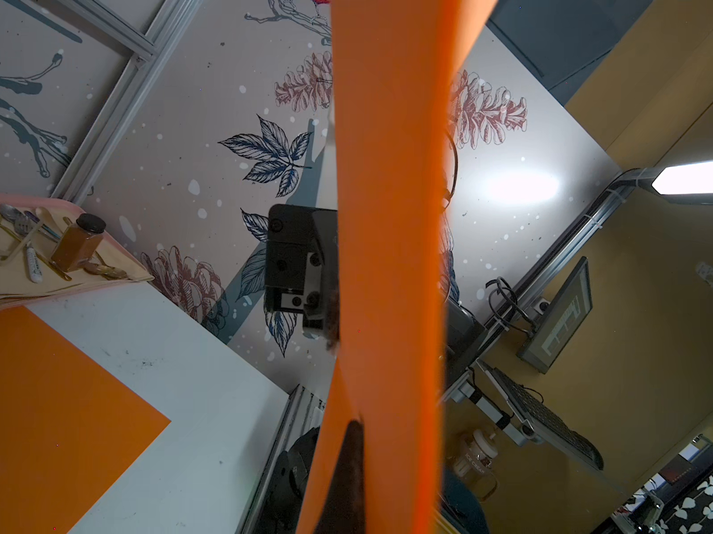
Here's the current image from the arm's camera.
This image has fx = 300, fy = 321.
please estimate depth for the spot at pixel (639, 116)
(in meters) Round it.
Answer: 0.77
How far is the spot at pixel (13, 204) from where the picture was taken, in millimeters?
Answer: 618
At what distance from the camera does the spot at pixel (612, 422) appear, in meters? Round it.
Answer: 0.88
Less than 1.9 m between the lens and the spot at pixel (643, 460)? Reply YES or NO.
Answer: YES
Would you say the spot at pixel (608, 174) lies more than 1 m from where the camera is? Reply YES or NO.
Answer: NO
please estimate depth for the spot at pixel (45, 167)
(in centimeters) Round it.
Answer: 70
